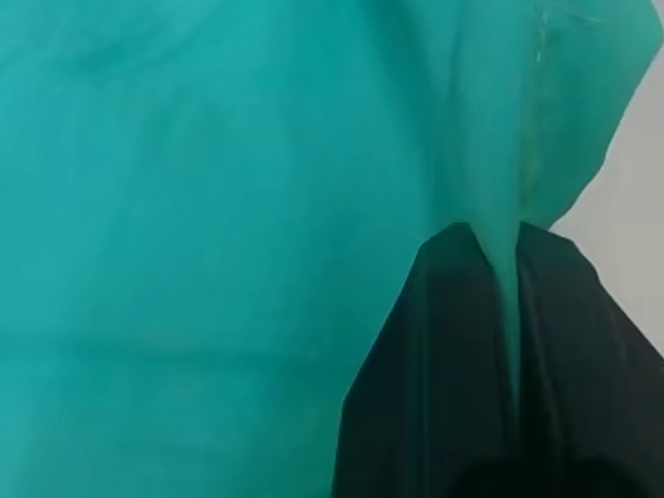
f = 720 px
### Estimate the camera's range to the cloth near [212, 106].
5.5 inches

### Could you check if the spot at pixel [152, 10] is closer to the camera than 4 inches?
No

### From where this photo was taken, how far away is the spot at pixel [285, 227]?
4.9 inches

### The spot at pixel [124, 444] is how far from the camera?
4.6 inches

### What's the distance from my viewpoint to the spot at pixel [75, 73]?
5.7 inches

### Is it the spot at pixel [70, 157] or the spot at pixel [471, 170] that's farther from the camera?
The spot at pixel [70, 157]

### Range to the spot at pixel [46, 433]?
4.7 inches

